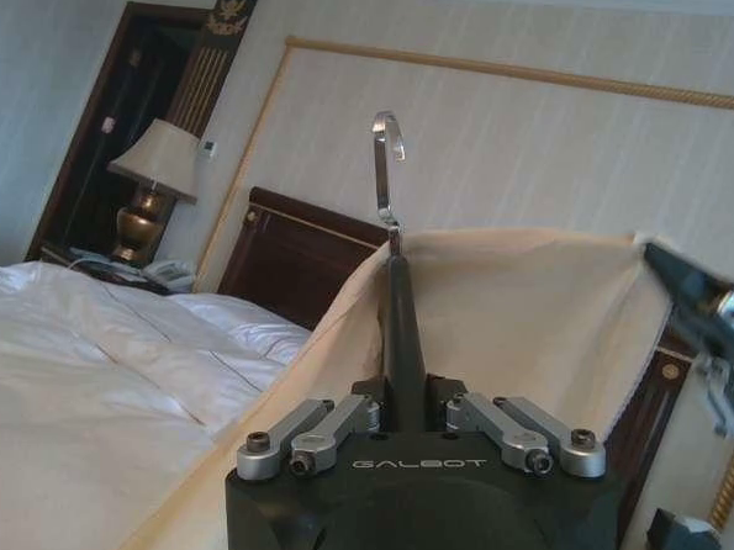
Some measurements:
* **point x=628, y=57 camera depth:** 1.771 m.
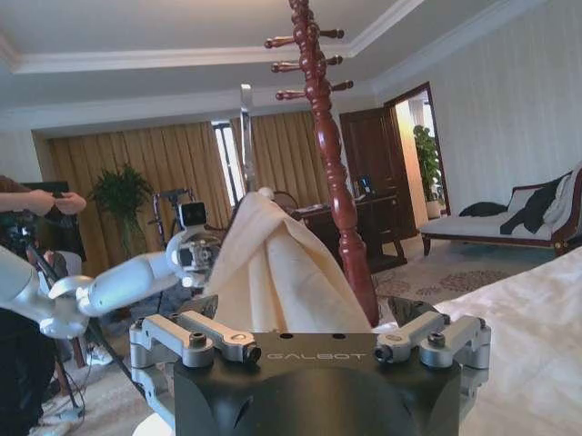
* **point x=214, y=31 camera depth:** 3.257 m.
